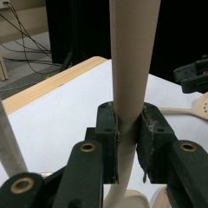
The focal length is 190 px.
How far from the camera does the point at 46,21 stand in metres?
1.726

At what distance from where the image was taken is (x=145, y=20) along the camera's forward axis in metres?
0.060

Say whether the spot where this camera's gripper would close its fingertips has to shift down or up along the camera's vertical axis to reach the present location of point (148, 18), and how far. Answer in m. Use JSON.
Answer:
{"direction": "up", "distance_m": 0.035}

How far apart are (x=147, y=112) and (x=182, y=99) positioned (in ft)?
1.563

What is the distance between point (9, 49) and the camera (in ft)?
6.861

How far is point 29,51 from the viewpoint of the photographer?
6.878 feet

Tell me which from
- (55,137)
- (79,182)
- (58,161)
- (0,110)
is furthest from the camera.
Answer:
(55,137)

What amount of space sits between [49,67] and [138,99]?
6.249 feet

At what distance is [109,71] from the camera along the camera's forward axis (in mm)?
635

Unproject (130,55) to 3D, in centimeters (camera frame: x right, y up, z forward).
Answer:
(1.0, 1.8, 6.9)

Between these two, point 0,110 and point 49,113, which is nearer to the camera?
point 0,110

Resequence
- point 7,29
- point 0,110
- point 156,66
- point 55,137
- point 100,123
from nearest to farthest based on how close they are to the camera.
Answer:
point 100,123
point 0,110
point 55,137
point 156,66
point 7,29

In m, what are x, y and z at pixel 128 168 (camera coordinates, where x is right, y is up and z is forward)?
(0.018, -0.046, 0.134)

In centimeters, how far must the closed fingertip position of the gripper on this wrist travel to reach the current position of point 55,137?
31.7

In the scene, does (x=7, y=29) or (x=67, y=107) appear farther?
(x=7, y=29)

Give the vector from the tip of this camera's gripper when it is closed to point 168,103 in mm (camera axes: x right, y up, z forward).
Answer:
(164, 9, 397)

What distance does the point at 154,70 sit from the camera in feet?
4.317

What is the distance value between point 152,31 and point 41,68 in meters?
1.930

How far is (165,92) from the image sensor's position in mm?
552

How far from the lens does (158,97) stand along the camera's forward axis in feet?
1.737

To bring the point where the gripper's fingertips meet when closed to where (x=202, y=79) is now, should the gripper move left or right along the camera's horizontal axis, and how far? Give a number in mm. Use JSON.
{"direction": "right", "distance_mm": 139}

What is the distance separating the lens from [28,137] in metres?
0.398

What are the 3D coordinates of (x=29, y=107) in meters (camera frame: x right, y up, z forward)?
(-0.185, -0.008, 0.473)

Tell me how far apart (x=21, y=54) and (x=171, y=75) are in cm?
160.8

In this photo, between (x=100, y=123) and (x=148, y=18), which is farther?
(x=100, y=123)

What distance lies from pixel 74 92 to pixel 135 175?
0.289 meters

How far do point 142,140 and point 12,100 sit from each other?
50.0cm
